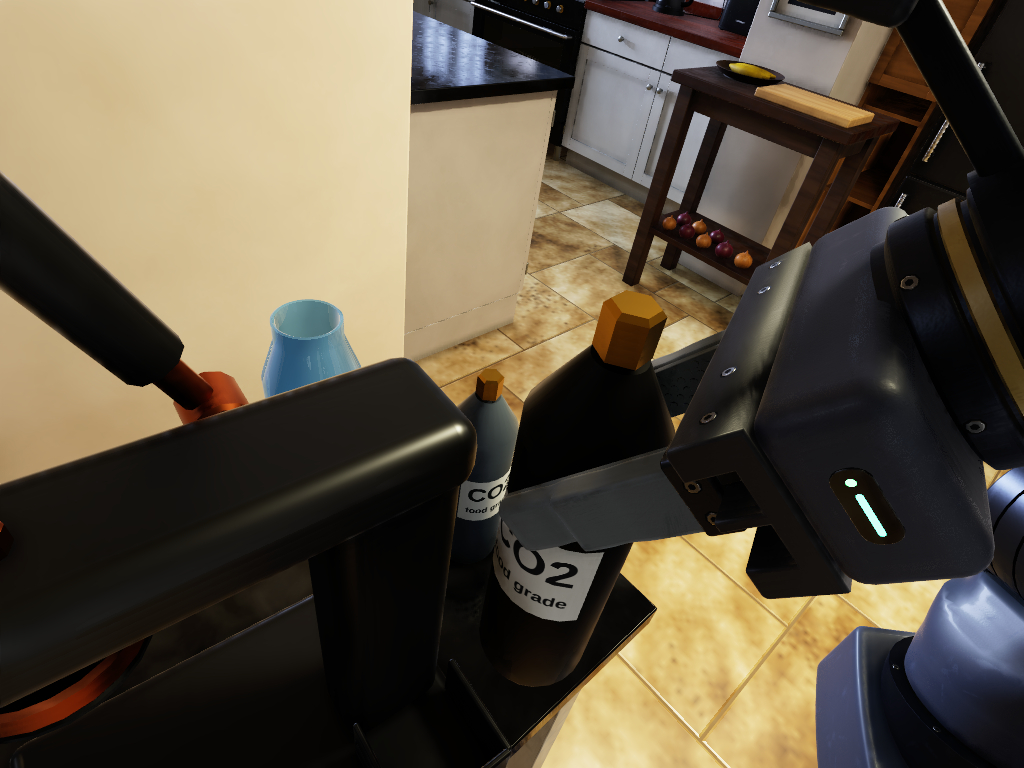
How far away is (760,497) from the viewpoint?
127mm

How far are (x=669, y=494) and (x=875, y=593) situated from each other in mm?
1844

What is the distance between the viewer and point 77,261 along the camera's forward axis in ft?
0.620

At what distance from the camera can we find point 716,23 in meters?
3.218

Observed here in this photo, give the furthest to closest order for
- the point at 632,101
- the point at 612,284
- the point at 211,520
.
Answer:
1. the point at 632,101
2. the point at 612,284
3. the point at 211,520

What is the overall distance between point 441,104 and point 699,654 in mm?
1549

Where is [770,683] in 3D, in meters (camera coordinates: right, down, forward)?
(0.611, 0.707, 1.394)

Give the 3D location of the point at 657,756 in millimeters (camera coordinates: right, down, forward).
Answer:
(306, 783, 1240)

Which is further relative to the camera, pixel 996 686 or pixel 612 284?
pixel 612 284

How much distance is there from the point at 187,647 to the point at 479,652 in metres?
0.229

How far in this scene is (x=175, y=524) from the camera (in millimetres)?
197

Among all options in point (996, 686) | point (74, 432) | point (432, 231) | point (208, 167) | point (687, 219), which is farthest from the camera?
point (687, 219)

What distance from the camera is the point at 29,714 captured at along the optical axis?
188 millimetres

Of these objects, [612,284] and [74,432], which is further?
[612,284]

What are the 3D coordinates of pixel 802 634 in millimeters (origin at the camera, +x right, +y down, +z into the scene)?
(740, 638, 1503)

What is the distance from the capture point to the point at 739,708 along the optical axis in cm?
134.0

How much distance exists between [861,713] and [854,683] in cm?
2.6

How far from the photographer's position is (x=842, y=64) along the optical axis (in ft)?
7.093

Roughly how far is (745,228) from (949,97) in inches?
109.81

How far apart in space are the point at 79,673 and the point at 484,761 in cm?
29.6

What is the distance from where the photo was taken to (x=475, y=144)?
5.693 feet

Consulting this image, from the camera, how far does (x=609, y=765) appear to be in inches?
47.81

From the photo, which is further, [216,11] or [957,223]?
[216,11]
